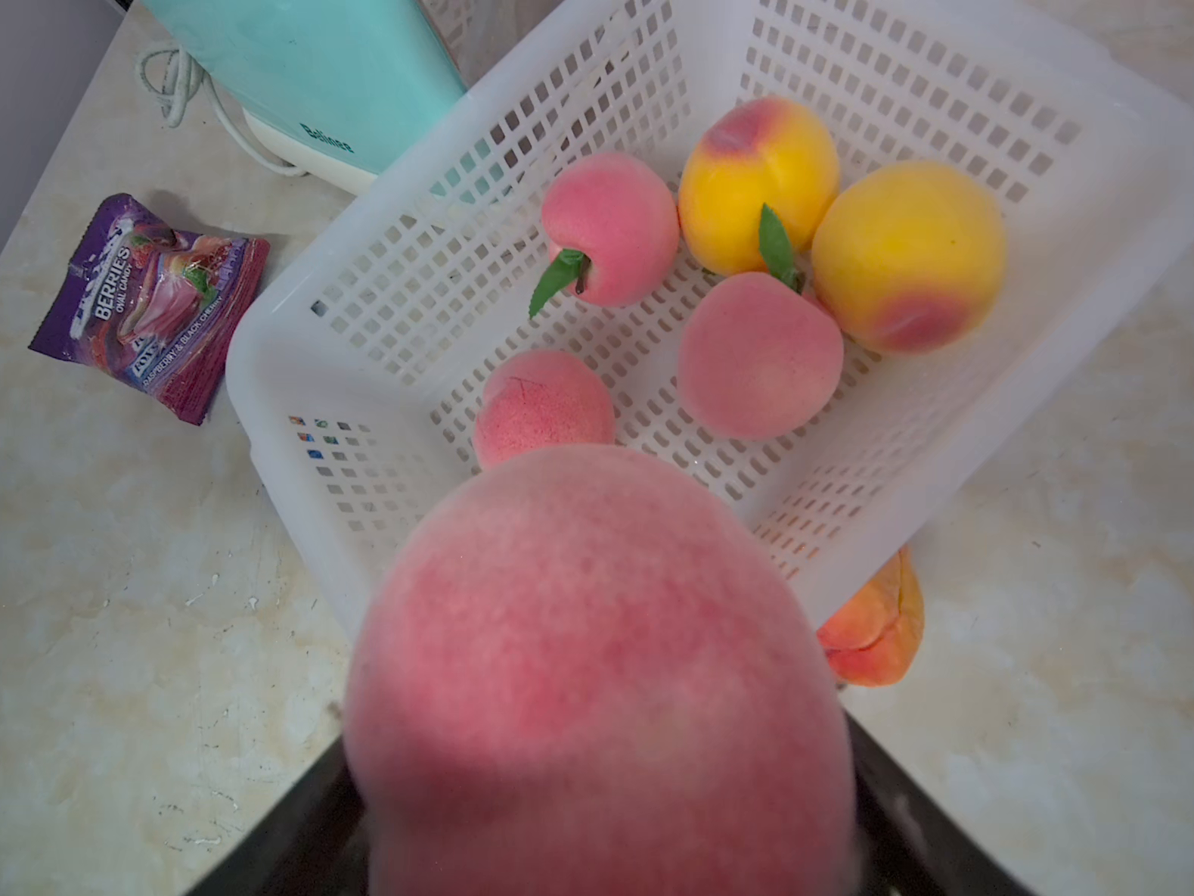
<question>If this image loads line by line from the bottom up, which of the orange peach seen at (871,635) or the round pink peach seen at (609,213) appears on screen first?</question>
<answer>The orange peach.</answer>
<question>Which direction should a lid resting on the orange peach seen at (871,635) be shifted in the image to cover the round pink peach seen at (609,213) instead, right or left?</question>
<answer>Left.</answer>
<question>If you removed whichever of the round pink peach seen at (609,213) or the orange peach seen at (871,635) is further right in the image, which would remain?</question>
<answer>The round pink peach.</answer>
